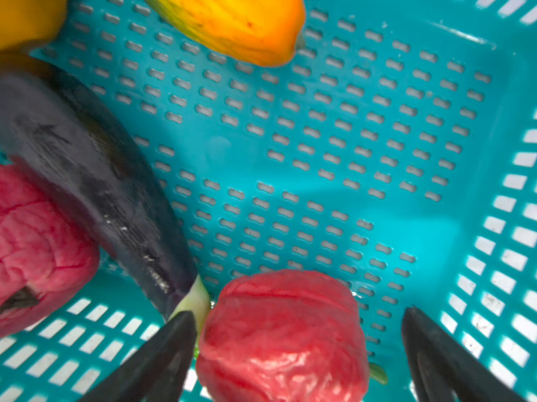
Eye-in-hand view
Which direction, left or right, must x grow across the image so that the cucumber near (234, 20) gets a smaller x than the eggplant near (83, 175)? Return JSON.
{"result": "left"}
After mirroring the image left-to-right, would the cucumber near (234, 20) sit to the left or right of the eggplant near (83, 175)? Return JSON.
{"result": "left"}
